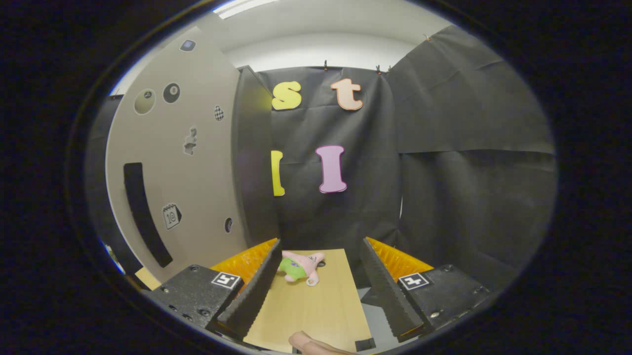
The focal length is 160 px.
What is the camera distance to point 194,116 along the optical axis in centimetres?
21.8

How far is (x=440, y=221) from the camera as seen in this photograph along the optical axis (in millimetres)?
608

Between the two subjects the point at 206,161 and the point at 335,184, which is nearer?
the point at 206,161

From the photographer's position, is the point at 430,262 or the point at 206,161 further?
the point at 430,262

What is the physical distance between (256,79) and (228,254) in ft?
2.231

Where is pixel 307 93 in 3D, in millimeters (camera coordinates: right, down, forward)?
(-82, -662, 883)

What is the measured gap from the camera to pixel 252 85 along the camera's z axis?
425mm

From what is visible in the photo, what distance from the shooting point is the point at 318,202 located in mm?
987

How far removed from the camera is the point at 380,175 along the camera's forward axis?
3.158ft

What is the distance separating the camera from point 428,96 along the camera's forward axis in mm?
551

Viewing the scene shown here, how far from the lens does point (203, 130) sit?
25.7 centimetres

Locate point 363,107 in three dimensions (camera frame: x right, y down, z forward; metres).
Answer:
(0.268, -0.557, 0.890)

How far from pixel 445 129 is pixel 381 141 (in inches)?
17.49

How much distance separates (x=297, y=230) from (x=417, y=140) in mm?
957

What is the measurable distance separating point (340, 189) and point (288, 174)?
332 millimetres

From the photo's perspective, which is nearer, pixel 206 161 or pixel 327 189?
pixel 206 161

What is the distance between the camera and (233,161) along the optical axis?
1.305 ft

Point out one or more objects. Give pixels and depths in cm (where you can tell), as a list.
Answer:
- grey floor strip (380, 320)
- shoe cabinet (197, 162): 25.3 cm
- light wooden tabletop (316, 306)
